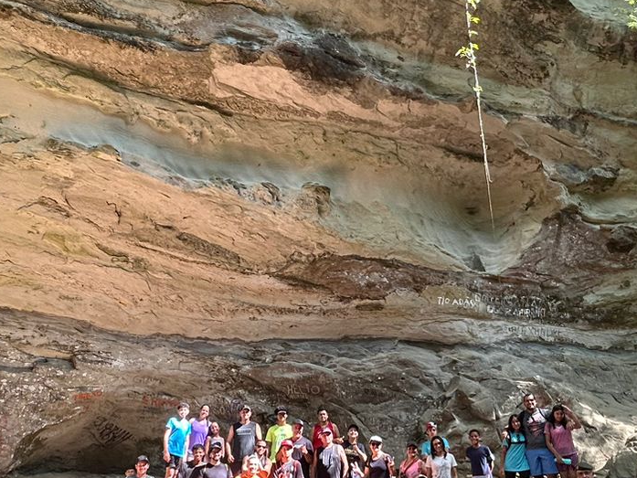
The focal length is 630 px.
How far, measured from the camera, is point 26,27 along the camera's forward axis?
8042 millimetres

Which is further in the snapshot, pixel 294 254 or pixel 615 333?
pixel 615 333

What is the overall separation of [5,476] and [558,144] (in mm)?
10895

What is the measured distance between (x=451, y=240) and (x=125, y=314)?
5828mm

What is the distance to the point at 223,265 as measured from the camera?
10111 mm

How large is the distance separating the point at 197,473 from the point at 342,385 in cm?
402

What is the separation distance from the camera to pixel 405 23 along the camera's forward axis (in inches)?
407

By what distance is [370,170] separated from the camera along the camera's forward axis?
11.0m

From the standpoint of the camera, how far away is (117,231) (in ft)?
30.6

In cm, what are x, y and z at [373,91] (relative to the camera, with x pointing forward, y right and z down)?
(1006, 85, -219)

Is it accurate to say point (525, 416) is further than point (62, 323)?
No

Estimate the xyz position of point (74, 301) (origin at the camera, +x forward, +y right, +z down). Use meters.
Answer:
(9.77, -3.77, 1.02)

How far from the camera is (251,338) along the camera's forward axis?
11.0m

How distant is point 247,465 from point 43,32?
581 centimetres

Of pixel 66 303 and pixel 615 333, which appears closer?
pixel 66 303

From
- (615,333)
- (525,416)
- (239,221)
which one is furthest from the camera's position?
(615,333)

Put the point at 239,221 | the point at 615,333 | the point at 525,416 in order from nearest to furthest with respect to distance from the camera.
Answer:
the point at 525,416
the point at 239,221
the point at 615,333

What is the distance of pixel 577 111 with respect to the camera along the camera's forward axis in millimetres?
11804

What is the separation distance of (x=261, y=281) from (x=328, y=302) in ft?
4.36

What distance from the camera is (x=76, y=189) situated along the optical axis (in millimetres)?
8840

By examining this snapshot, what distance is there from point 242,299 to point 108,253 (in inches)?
90.4

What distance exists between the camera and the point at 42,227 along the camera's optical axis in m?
9.01

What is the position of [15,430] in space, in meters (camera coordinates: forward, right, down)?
(9.47, -4.64, 2.98)
